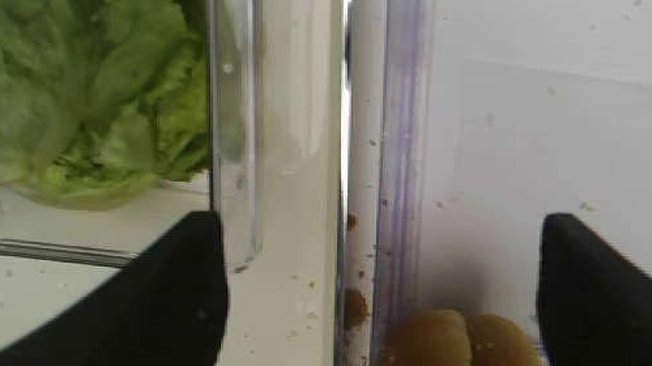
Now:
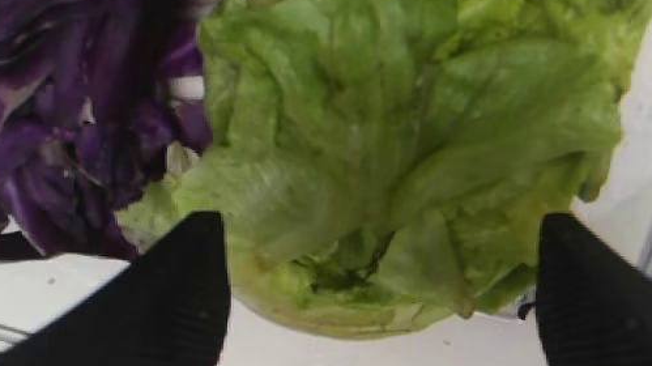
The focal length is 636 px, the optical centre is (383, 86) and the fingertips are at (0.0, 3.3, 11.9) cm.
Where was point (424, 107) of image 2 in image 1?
[102, 34]
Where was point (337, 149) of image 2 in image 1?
[40, 66]
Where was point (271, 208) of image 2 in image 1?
[24, 122]
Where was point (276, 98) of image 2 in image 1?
out of view
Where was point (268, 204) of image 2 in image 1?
[21, 120]
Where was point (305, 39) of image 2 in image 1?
out of view
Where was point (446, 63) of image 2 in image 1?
[113, 3]
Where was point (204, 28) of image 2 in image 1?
out of view
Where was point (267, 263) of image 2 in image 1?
[36, 166]
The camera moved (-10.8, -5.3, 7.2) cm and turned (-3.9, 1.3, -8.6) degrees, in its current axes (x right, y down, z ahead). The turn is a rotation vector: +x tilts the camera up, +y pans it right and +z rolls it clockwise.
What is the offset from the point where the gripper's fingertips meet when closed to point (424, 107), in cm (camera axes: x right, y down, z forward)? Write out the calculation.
Match in image 1: (102, 34)
Lens distortion: small
With the camera's turn undone = (102, 34) rotated by (3.9, -1.3, 8.6) degrees = (96, -54)
Shift in x = 96 − 424 = -328 px
Pixels from centre = 96 − 383 = -287 px
Depth = (focal length × move right − pixels from centre × move ahead) ÷ shift = (636 × (-10.8) − (-287) × 7.2) ÷ (-328) = (-6868.8 − (-2066.4)) ÷ (-328) = -4802.4 ÷ (-328) = 14.6 cm
Right of the camera = (x − centre x) × depth ÷ focal length = (424 − 383) × 14.6 ÷ 636 = 0.9 cm
Down from the camera = (y − centre y) × depth ÷ focal length = (107 − 86) × 14.6 ÷ 636 = 0.5 cm
Offset = (right, down, depth) − fingertips = (0.9, 0.5, 14.6) − (0.0, 3.3, 11.9) = (0.9, -2.8, 2.7) cm
Between the fingers? no
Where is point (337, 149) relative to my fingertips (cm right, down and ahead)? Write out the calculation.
Match in image 1: (40, 66)
Lens distortion: small
With the camera's turn undone = (40, 66) rotated by (3.9, -1.3, 8.6) degrees = (29, -31)
Shift in x = 29 − 337 = -308 px
Pixels from centre = 29 − 383 = -354 px
Depth = (focal length × move right − pixels from centre × move ahead) ÷ shift = (636 × (-10.8) − (-354) × 7.2) ÷ (-308) = (-6868.8 − (-2548.8)) ÷ (-308) = -4320 ÷ (-308) = 14.0 cm
Right of the camera = (x − centre x) × depth ÷ focal length = (337 − 383) × 14.0 ÷ 636 = -1.0 cm
Down from the camera = (y − centre y) × depth ÷ focal length = (149 − 86) × 14.0 ÷ 636 = 1.4 cm
Offset = (right, down, depth) − fingertips = (-1.0, 1.4, 14.0) − (0.0, 3.3, 11.9) = (-1.0, -1.9, 2.1) cm
Between the fingers? no
